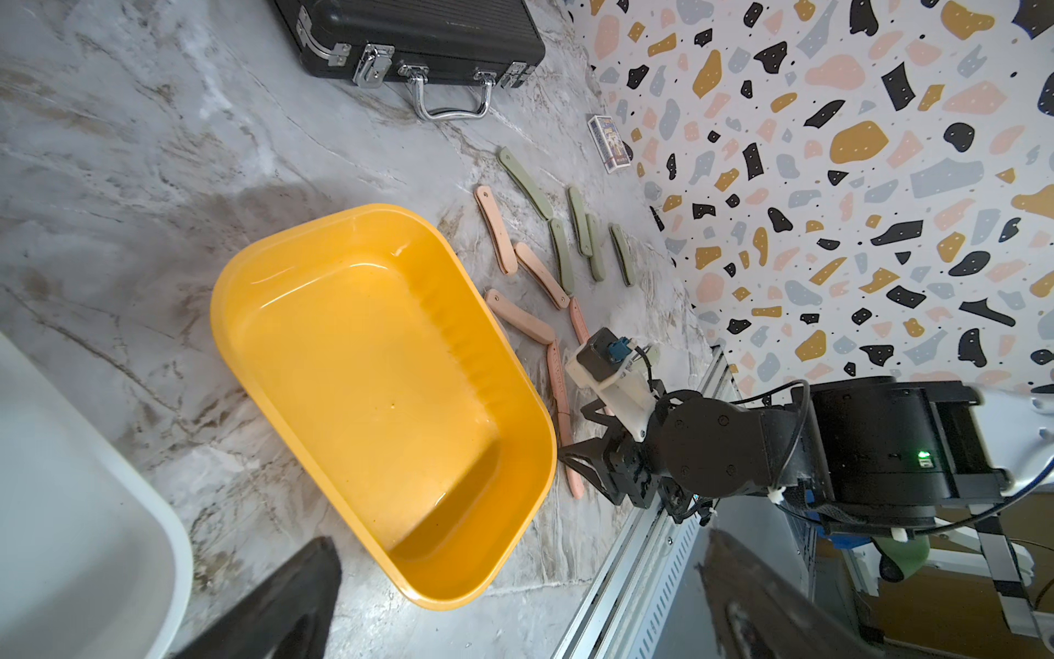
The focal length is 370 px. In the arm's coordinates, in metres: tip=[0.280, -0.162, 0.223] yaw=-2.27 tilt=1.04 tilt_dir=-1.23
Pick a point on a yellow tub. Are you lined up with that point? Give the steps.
Yellow tub: at (360, 339)
Where the gripper would land if lowered vertically: (344, 524)
Error right in the image: about 0.010 m
Error up in the image: about 0.119 m
Image right, in the arm's axes = (cos(yaw), sin(yaw)) = (cos(-2.27), sin(-2.27)) = (-0.644, -0.765)
Image up, in the arm's axes = (-sin(yaw), cos(yaw)) = (0.765, -0.644)
Move = error right * image right + error up * image up = 0.010 * (-0.644, -0.765) + 0.119 * (0.765, -0.644) = (0.085, -0.084) m
New position = tip + move = (0.280, -0.162) + (0.085, -0.084) = (0.365, -0.246) m
Distance to move = sqrt(0.085^2 + (-0.084)^2) = 0.120 m
Lined up (within 0.02 m)? 0.120 >= 0.02, so no
